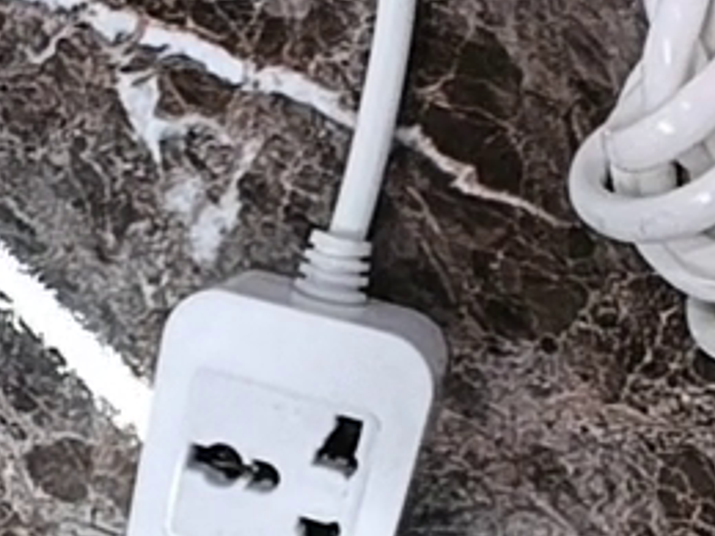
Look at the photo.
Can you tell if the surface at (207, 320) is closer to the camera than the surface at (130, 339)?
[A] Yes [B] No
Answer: A
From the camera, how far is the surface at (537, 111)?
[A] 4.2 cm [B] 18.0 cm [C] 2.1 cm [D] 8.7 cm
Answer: B
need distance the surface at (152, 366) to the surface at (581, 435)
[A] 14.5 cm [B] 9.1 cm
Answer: B
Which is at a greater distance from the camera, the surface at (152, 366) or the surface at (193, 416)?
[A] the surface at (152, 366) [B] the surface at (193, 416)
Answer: A
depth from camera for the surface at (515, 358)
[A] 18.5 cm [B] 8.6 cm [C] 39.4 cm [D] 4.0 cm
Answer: A
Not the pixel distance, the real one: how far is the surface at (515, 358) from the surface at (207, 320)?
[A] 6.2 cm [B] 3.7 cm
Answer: A
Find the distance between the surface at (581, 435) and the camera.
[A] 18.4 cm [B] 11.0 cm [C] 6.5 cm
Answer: A
